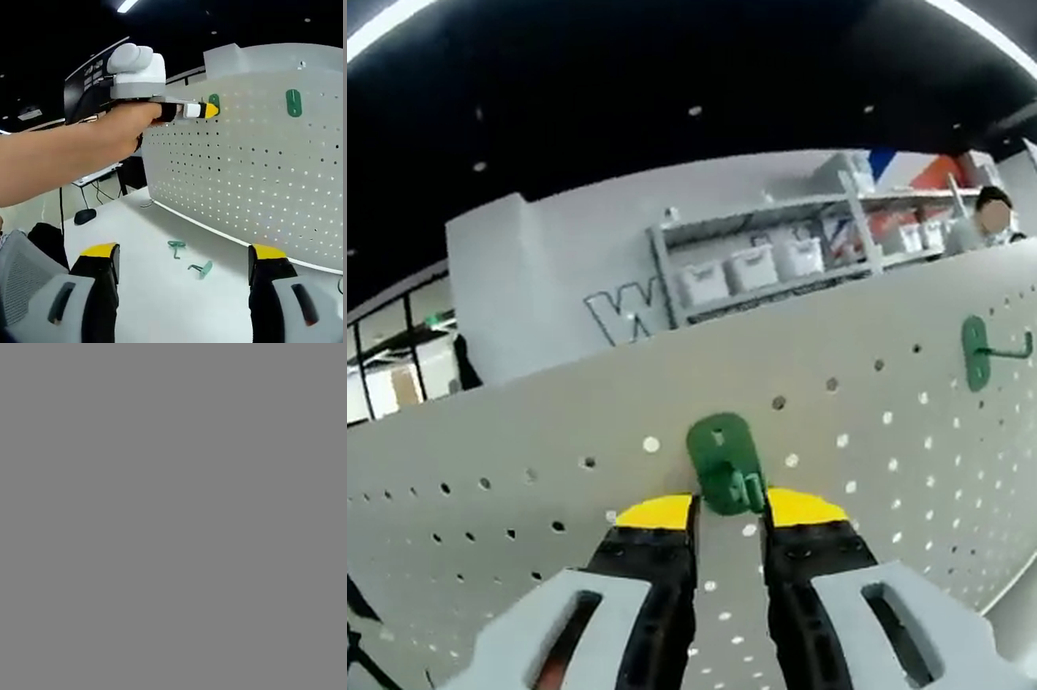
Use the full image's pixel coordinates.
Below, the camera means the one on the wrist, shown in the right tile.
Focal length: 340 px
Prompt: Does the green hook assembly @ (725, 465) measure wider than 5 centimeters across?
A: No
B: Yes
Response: A

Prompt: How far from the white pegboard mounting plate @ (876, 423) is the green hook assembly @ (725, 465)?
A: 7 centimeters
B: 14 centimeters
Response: A

